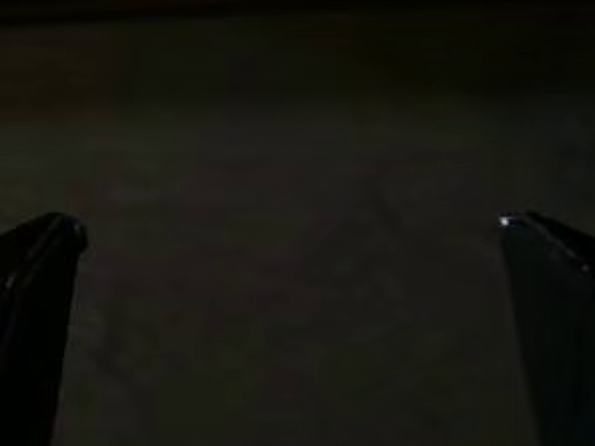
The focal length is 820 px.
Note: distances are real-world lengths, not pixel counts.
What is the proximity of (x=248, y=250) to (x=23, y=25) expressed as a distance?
133mm

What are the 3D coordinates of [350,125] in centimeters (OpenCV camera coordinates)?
(2.0, -3.7, 30.4)

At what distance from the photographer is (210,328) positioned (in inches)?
15.34

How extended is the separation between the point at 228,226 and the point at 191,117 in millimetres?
57

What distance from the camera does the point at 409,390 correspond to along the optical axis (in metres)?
0.415

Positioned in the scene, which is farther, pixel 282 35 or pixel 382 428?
pixel 382 428

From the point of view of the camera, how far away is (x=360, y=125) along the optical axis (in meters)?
0.304

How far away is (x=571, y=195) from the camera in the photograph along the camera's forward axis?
1.062 feet

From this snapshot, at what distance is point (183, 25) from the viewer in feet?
0.905

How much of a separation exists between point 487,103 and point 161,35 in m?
0.118

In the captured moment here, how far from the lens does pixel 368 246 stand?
348 millimetres

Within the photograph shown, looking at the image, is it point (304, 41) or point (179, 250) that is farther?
point (179, 250)

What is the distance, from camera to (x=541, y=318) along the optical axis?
104mm

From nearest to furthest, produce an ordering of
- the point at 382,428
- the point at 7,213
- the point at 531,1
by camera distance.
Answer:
the point at 531,1 < the point at 7,213 < the point at 382,428

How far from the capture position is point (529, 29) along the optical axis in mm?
273

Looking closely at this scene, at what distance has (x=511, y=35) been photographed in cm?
27.4

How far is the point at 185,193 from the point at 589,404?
0.255 metres

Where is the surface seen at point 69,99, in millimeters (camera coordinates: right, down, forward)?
(-86, -47, 301)

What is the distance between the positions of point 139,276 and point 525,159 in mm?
172

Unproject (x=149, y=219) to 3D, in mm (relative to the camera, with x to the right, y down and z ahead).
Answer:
(-62, -2, 343)

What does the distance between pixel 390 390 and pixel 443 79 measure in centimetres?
18.4

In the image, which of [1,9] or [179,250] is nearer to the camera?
[1,9]

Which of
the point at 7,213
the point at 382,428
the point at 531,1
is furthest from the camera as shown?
the point at 382,428
